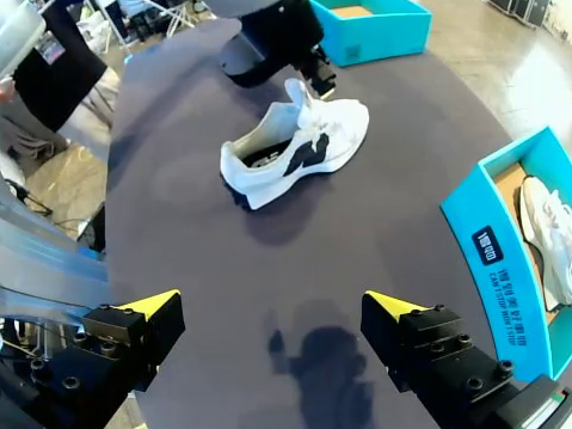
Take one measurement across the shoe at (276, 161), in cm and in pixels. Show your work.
True size ≈ 26.6 cm
Edge pixels: (236, 202), (339, 99)
Size in the image = sqrt((339 - 236)^2 + (202 - 99)^2) = 146 px
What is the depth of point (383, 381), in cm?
28.3
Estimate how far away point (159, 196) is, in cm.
47.9
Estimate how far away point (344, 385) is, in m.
0.292
